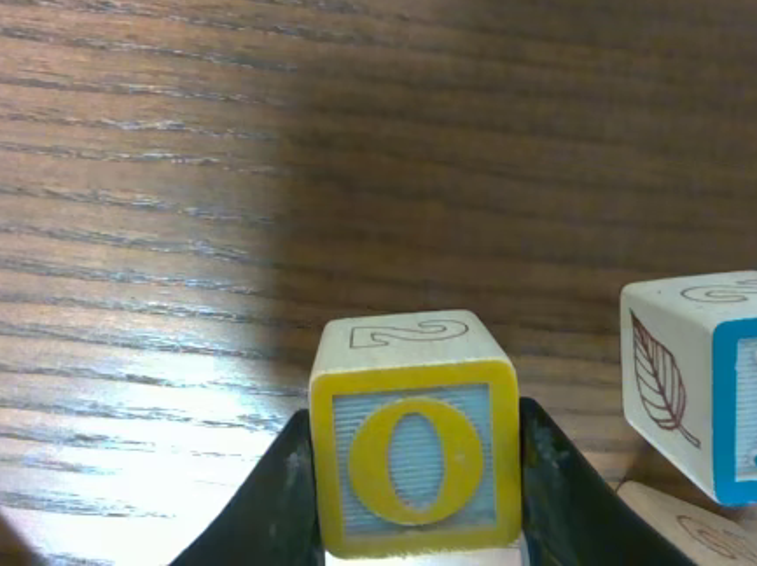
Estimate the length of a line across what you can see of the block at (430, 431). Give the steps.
Physical size ≈ 3.0 cm
Edge pixels: (314, 441), (518, 425)
Apparent size = √((518 - 314)² + (441 - 425)²) = 205 px
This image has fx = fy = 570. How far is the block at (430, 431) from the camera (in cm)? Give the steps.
Distance from the camera = focal length × physical size / apparent size = 570 × 3.0 / 205 = 8.3 cm
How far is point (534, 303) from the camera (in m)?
0.112
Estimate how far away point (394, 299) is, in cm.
10.9
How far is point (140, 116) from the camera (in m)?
0.101
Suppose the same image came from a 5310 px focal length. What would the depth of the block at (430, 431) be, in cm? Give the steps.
Distance from the camera = focal length × physical size / apparent size = 5310 × 3.0 / 205 = 77.7 cm
